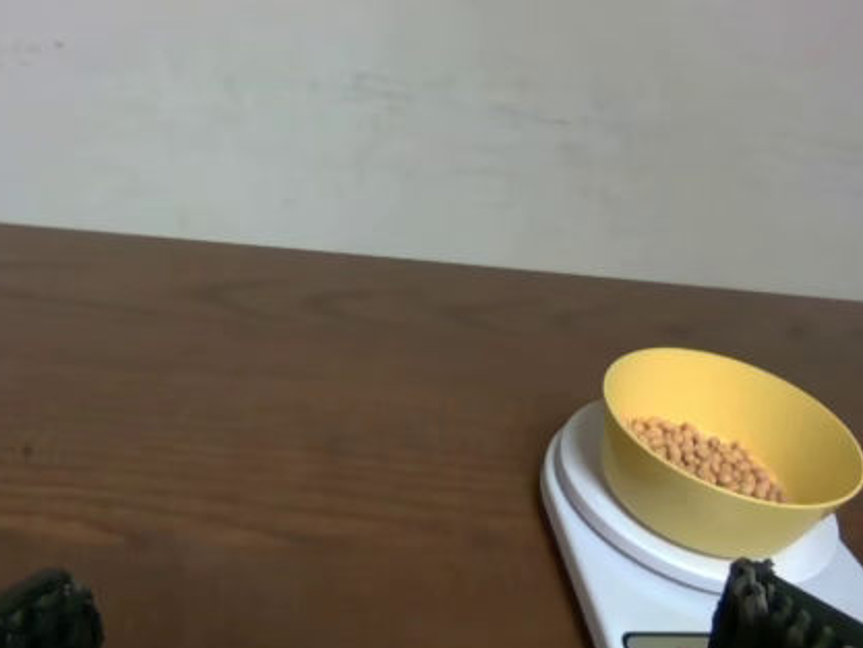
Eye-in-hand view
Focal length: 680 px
What's the pale-yellow bowl's width? Tell me briefly. -> Around 0.110 m, I'd say.
Guess how far the pale-yellow bowl is from the lens. Tell me briefly. -> Somewhere near 0.365 m.
